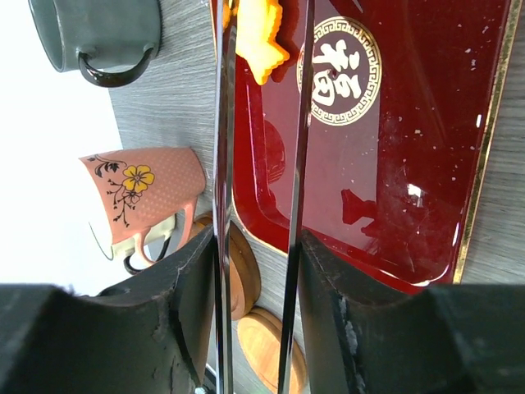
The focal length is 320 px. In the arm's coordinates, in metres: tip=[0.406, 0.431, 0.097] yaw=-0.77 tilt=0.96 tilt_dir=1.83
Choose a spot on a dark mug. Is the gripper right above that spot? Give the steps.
Dark mug: pixel (88, 36)
Spot straight below the gripper: (351, 195)
Error right in the picture ≈ -0.207 m
Error up in the picture ≈ 0.087 m
Picture right, in the arm's axes = (cos(yaw), sin(yaw)) = (cos(-0.77), sin(-0.77)) = (0.718, -0.696)
Picture up, in the arm's axes = (-sin(yaw), cos(yaw)) = (0.696, 0.718)
Move = error right * picture right + error up * picture up = -0.207 * (0.718, -0.696) + 0.087 * (0.696, 0.718) = (-0.088, 0.207) m
Target = tip + move = (0.406, 0.431) + (-0.088, 0.207) = (0.318, 0.638) m
Length of the move = sqrt((-0.088)^2 + 0.207^2) = 0.225 m
Lined up (within 0.02 m)? 0.225 >= 0.02, so no
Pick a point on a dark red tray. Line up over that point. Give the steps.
Dark red tray: pixel (398, 152)
Spot straight below the gripper: (351, 195)
Error right in the picture ≈ 0.024 m
Error up in the picture ≈ 0.033 m
Picture right, in the arm's axes = (cos(yaw), sin(yaw)) = (cos(-0.77), sin(-0.77)) = (0.718, -0.696)
Picture up, in the arm's axes = (-sin(yaw), cos(yaw)) = (0.696, 0.718)
Move = error right * picture right + error up * picture up = 0.024 * (0.718, -0.696) + 0.033 * (0.696, 0.718) = (0.040, 0.007) m
Target = tip + move = (0.406, 0.431) + (0.040, 0.007) = (0.446, 0.438) m
Length of the move = sqrt(0.040^2 + 0.007^2) = 0.041 m
Lined up already (within 0.02 m)? 0.041 >= 0.02, so no
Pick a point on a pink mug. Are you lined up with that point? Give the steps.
Pink mug: pixel (143, 185)
Spot straight below the gripper: (351, 195)
Error right in the picture ≈ -0.158 m
Error up in the picture ≈ -0.028 m (measured parallel to the ground, though from here the point appears above the landing spot)
Picture right, in the arm's axes = (cos(yaw), sin(yaw)) = (cos(-0.77), sin(-0.77)) = (0.718, -0.696)
Picture up, in the arm's axes = (-sin(yaw), cos(yaw)) = (0.696, 0.718)
Move = error right * picture right + error up * picture up = -0.158 * (0.718, -0.696) + (-0.028) * (0.696, 0.718) = (-0.133, 0.090) m
Target = tip + move = (0.406, 0.431) + (-0.133, 0.090) = (0.273, 0.521) m
Length of the move = sqrt((-0.133)^2 + 0.090^2) = 0.161 m
Lined up (within 0.02 m)? 0.161 >= 0.02, so no
